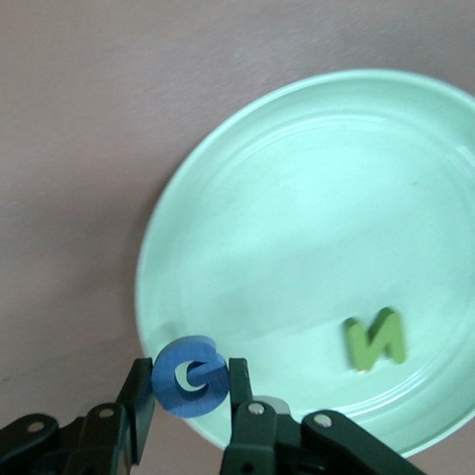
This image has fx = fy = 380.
If the blue letter at x=188, y=376's image x-coordinate (increasing rightward) were mistakenly reported using the green letter at x=375, y=340's, would the value be too large or too small? too large
If this photo were printed on thin paper and viewed through the back against a light, would the blue letter at x=188, y=376 appear to the right or left of the green letter at x=375, y=340? right
